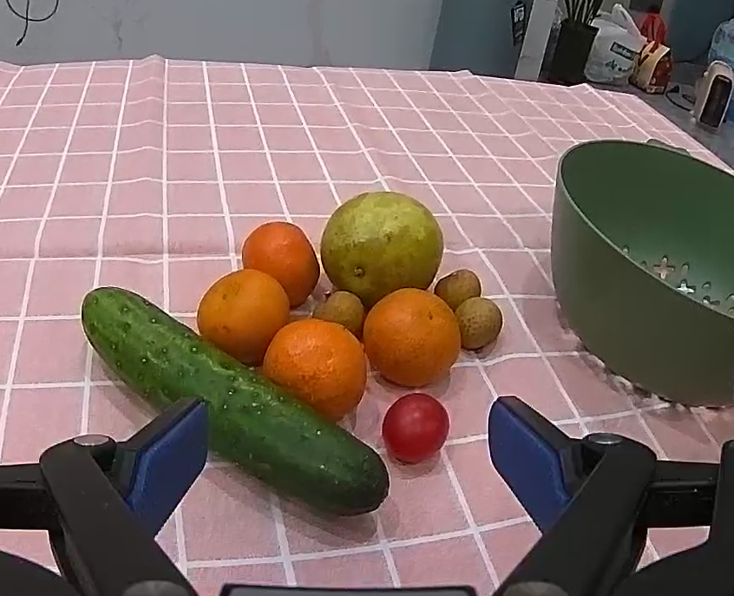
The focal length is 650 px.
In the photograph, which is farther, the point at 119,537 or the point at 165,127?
the point at 165,127

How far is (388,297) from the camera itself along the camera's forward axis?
305 mm

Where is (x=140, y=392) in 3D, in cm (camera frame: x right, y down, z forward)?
(-9.4, 4.0, 25.5)

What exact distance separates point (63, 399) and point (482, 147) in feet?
1.34

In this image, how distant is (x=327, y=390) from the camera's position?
10.32 inches

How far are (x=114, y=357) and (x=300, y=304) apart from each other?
112mm

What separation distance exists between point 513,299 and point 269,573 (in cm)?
22.1

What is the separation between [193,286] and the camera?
0.34 m

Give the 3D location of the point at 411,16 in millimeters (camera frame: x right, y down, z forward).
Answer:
(134, -817, 1752)

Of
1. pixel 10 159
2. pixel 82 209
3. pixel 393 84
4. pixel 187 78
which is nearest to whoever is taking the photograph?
pixel 82 209

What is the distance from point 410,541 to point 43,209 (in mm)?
296

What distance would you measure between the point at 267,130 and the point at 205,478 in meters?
0.33

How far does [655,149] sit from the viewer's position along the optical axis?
1.333ft

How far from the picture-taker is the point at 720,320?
0.26 m

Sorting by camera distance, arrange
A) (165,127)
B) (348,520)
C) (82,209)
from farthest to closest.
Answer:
(165,127)
(82,209)
(348,520)

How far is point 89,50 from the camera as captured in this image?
1547mm

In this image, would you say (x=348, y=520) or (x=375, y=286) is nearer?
(x=348, y=520)

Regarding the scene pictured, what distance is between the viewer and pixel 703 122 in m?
2.05

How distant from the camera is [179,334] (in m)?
0.26

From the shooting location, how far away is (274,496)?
25.1 cm

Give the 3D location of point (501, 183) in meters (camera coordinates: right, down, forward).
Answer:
(0.106, -0.090, 0.498)

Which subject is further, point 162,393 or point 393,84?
point 393,84

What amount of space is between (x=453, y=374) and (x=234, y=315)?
113 millimetres
